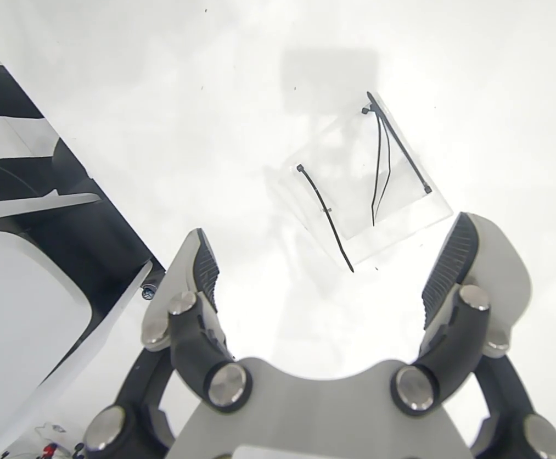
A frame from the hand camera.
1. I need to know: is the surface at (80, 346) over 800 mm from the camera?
No.
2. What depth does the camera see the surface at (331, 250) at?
Close to 229 mm.
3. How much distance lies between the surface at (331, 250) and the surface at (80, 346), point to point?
It's about 353 mm.
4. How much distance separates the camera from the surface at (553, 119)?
The surface at (553, 119) sits about 125 mm away.
